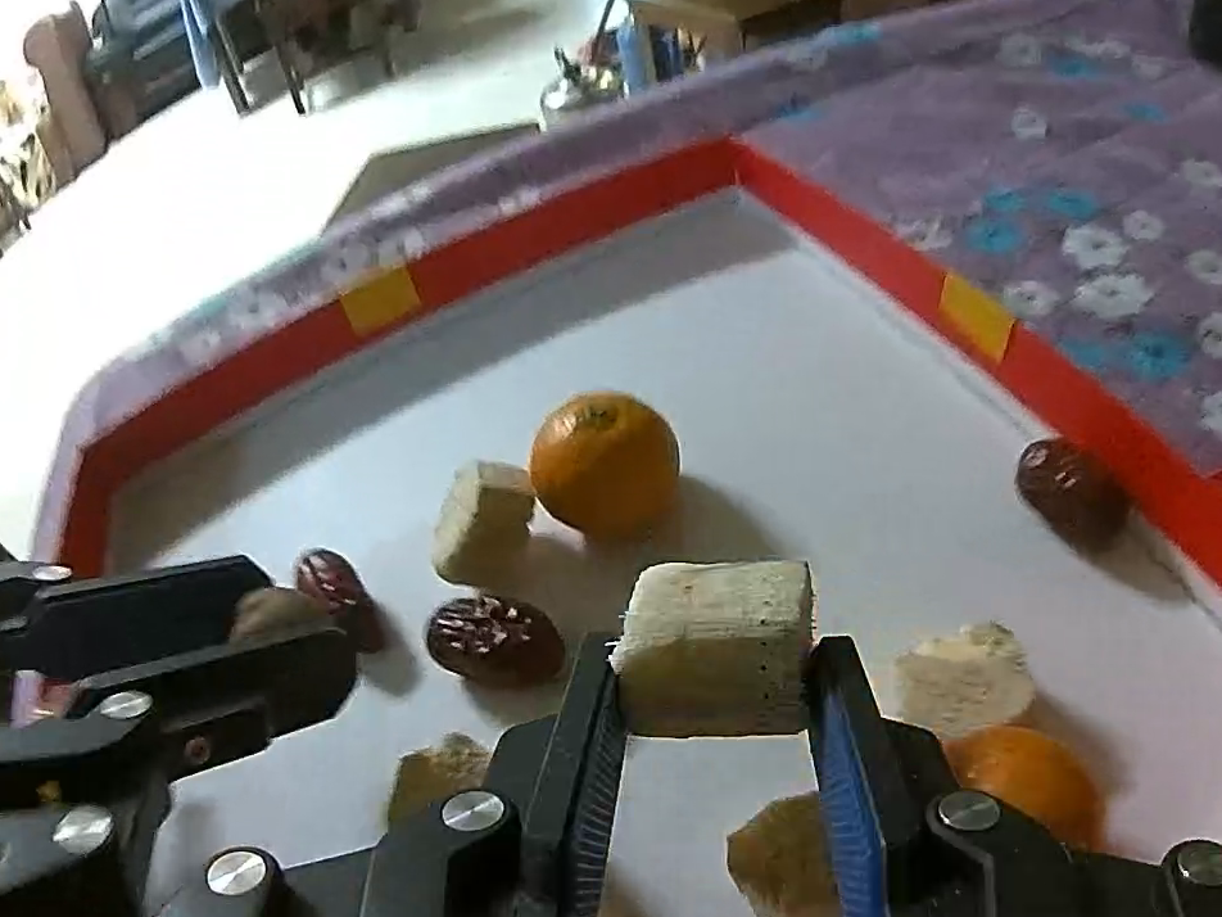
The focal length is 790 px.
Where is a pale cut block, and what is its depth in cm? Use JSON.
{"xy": [719, 647], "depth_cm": 10.7}
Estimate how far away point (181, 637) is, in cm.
12.9
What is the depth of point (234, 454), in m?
0.232
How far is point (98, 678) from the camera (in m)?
0.090
